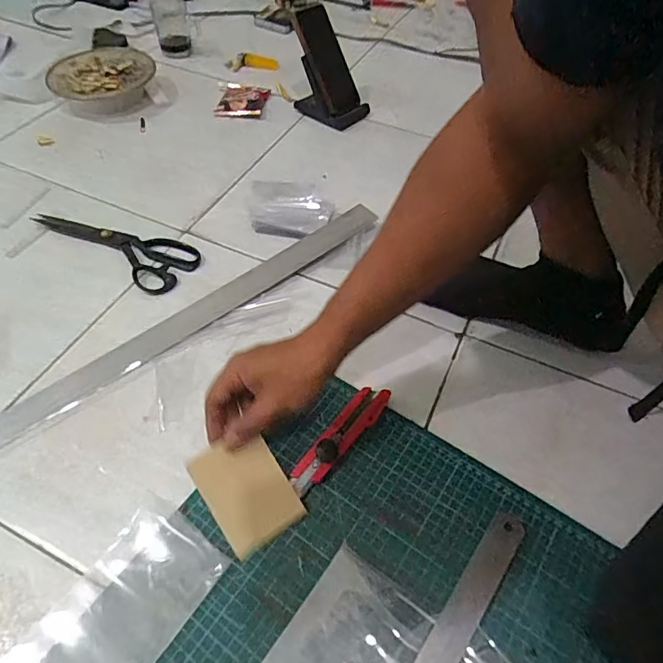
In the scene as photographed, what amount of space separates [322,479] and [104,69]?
794mm

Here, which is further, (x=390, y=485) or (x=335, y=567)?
(x=390, y=485)

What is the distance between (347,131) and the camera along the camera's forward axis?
0.865 m

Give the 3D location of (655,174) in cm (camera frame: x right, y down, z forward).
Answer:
(24.1, -11.7, 37.0)

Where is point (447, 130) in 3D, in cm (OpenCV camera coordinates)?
(8.9, -15.5, 38.4)

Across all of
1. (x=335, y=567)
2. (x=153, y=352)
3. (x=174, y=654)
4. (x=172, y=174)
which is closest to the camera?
(x=174, y=654)

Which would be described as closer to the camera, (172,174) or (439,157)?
(439,157)

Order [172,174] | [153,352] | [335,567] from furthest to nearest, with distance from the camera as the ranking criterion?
1. [172,174]
2. [153,352]
3. [335,567]

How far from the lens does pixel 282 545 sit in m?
0.434

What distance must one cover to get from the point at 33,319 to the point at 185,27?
2.514ft

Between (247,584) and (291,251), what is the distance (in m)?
0.397

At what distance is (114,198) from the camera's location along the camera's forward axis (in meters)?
0.715

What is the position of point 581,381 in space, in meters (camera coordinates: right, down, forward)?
(0.275, 0.055, 0.547)

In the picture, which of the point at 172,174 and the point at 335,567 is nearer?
the point at 335,567

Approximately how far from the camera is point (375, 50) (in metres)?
1.059

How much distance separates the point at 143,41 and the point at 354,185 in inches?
24.42

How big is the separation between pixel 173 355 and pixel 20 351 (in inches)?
6.68

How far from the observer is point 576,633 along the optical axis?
1.319 feet

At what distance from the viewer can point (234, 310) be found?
0.591 meters

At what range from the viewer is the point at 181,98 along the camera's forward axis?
880 mm

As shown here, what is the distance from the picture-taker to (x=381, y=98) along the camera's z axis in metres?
0.930

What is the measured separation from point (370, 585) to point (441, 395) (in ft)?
0.674

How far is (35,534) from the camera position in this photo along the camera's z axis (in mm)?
434
